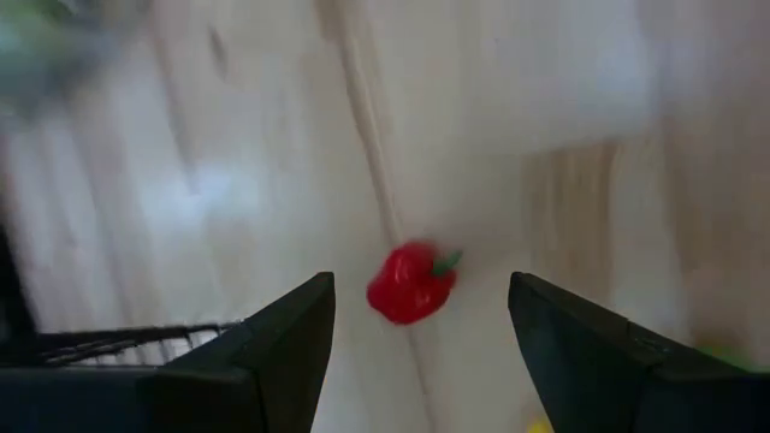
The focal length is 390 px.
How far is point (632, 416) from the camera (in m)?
0.060
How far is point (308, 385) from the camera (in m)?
0.082
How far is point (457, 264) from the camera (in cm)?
15.5
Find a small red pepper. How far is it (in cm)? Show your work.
Pixel: (410, 288)
Edge pixels: (388, 319), (437, 250)
Apparent size = √((437 − 388)² + (319 − 250)²) = 85 px
Actual size ≈ 3.2 cm
Distance from the camera = focal length × actual size ÷ apparent size = 390 × 3.2 ÷ 85 = 14.7 cm
